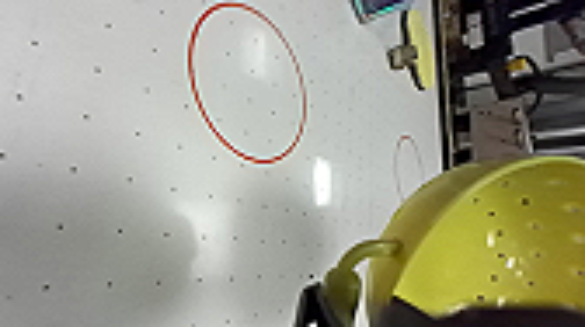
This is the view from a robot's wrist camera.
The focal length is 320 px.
Depth reading at the point at [395, 137]?
(A) 85.6 centimeters (B) 47.2 centimeters (C) 26.1 centimeters

B

does the point at [141, 78] sit further than 7 centimeters away from the lens
(A) No (B) Yes

B

Along the viewing direction, how far away is the point at [231, 113]?
(A) 22.6 centimeters (B) 12.0 centimeters (C) 42.3 centimeters

A

What is the depth value of the point at [81, 217]?
(A) 14.7 centimeters (B) 28.2 centimeters (C) 7.7 centimeters (D) 54.2 centimeters

A

Need depth of the point at [95, 130] from the camera.
(A) 52.4 centimeters (B) 28.6 centimeters (C) 15.6 centimeters

C

Okay, the point at [186, 210] versus the point at [565, 227]: which one's closer to the camera?
(A) the point at [565, 227] (B) the point at [186, 210]

A

